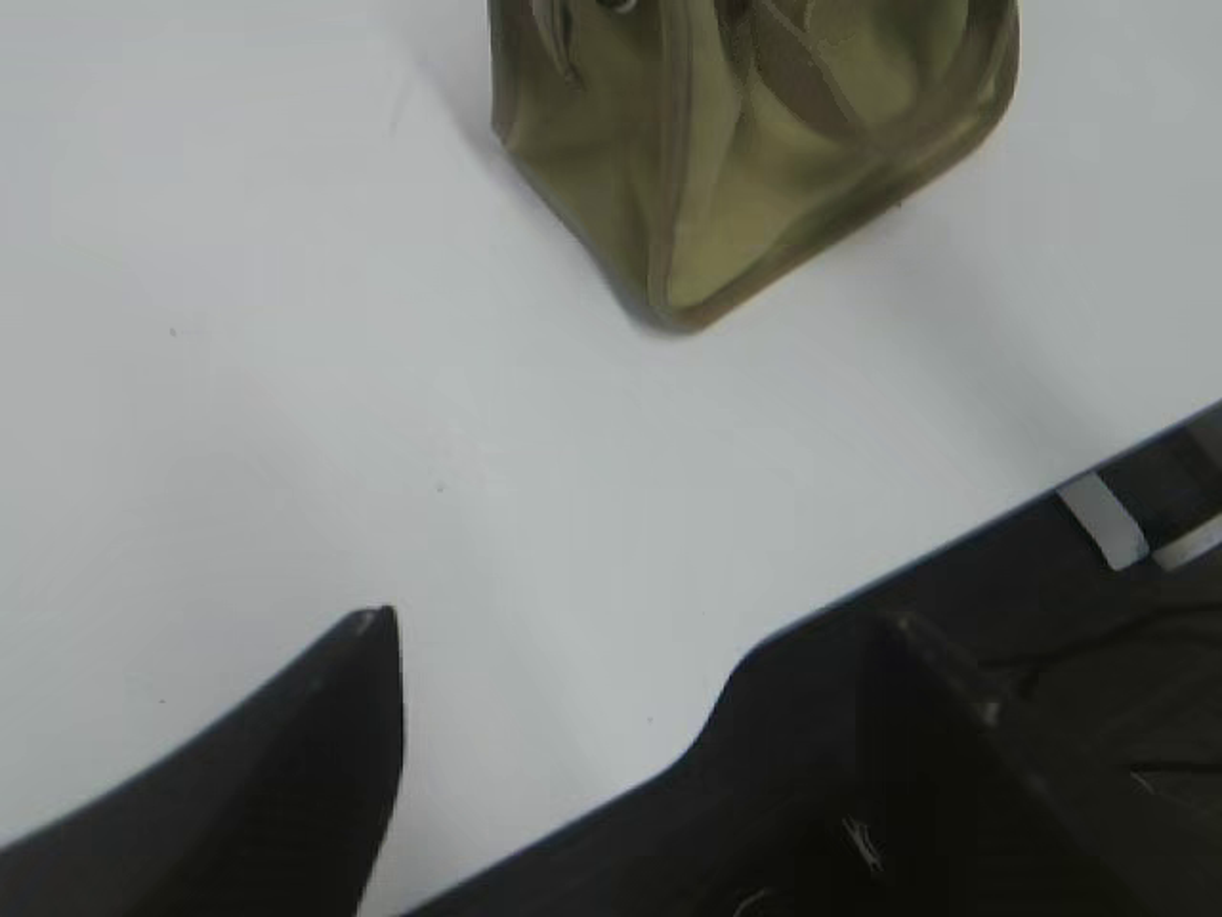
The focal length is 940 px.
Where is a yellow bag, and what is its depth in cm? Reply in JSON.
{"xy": [764, 134], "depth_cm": 35.5}
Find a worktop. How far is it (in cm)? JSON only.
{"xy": [289, 383], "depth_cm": 38.6}
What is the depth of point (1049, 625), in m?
1.264
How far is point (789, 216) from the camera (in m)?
0.393
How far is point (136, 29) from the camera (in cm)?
47.9
